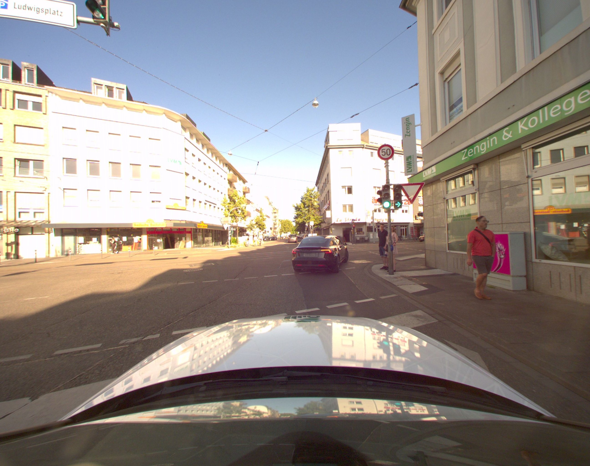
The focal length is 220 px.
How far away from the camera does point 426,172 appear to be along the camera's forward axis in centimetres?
790

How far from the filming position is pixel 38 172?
21.5 m

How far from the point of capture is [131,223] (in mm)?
22651

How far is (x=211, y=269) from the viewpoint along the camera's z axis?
9576 millimetres

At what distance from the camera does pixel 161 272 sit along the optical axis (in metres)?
9.08

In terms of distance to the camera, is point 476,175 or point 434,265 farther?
point 434,265

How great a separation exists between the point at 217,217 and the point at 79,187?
17845mm

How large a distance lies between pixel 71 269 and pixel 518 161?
1787 cm

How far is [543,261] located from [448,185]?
3.81 m

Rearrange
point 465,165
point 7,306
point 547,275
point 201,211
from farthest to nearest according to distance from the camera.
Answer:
point 201,211 > point 465,165 > point 7,306 > point 547,275

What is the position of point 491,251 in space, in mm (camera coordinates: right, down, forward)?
(4083, 404, 4684)

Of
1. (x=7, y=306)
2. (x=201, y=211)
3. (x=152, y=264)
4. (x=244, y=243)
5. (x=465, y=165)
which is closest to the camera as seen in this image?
(x=7, y=306)

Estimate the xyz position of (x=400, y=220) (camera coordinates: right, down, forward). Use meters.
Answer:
(18.25, -2.02, 39.96)

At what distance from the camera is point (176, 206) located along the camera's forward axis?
2630 centimetres

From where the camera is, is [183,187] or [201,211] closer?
[183,187]

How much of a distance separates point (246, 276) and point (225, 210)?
29.7 meters

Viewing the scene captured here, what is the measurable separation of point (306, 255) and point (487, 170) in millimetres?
5794

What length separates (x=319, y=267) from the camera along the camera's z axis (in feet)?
25.9

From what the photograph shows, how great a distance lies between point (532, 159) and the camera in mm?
4850

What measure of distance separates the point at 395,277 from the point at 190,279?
22.3 ft

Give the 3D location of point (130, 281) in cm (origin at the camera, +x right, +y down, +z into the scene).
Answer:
(-568, 166, 744)

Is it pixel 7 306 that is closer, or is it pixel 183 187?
pixel 7 306

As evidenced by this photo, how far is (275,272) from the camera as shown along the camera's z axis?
28.6 ft
